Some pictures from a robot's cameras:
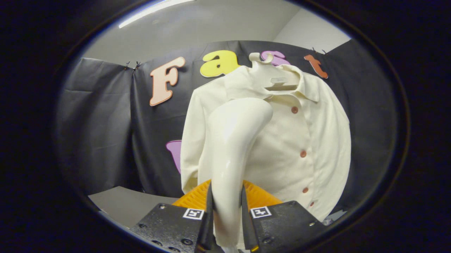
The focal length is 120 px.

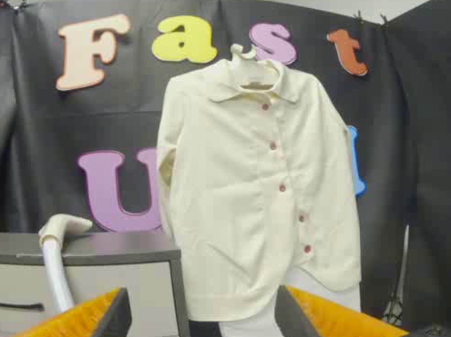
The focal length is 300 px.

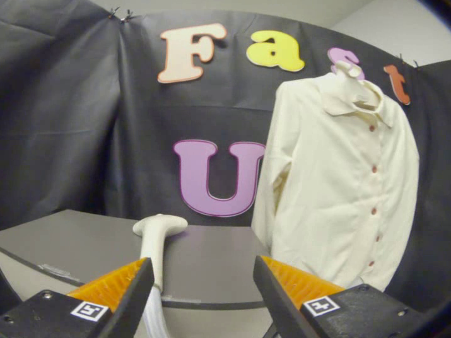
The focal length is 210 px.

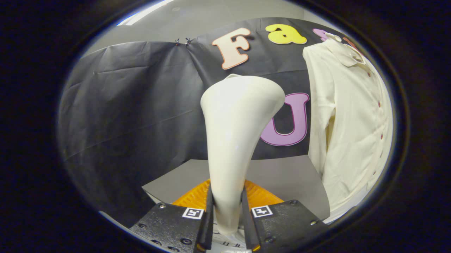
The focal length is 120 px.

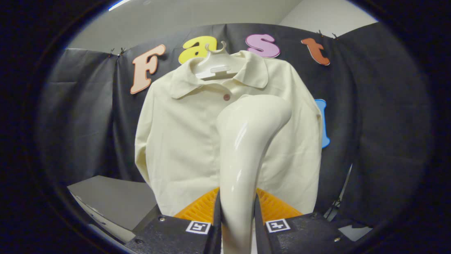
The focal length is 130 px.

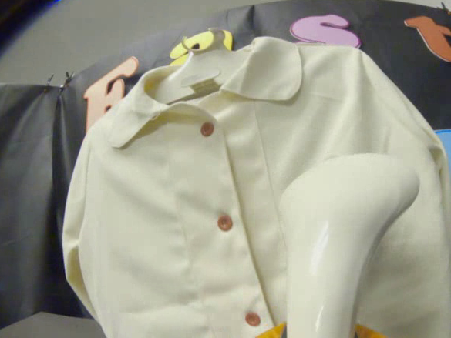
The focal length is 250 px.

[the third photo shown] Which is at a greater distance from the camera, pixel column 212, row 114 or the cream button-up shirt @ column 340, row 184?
pixel column 212, row 114
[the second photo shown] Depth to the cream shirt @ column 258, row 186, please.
58.8 centimeters
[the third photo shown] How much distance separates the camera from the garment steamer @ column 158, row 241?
29.1 centimeters
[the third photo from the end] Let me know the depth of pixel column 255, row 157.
65.8 centimeters
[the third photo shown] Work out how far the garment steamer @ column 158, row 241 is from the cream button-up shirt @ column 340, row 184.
34.1 centimeters
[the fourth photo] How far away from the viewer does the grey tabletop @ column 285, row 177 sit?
25.7 centimeters
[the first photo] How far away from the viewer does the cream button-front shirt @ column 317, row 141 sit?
18.6 centimeters
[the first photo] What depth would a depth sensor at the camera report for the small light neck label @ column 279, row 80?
20.9 centimeters
